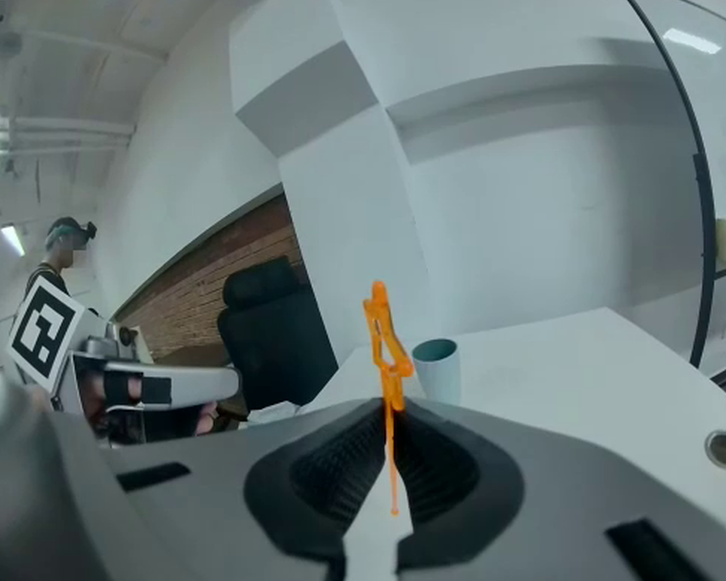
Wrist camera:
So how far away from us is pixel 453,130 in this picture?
24.6 in

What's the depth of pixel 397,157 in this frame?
22.3 in

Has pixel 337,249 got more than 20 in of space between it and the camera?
Yep

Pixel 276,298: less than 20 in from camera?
Nope

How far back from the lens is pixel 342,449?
3.0 in

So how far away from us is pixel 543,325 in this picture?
19.2 in

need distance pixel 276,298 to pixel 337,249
14.6 in

